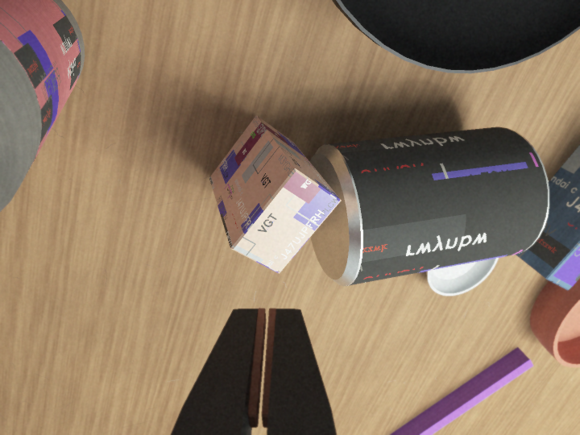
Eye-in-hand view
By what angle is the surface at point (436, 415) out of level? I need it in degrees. roughly 90°
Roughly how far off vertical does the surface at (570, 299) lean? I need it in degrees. roughly 1°
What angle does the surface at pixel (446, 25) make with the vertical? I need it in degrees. roughly 43°
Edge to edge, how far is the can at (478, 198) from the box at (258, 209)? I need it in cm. roughly 0.6 centimeters
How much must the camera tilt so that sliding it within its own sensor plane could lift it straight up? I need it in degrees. roughly 56°
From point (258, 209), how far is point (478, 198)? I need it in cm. roughly 10.6 centimeters
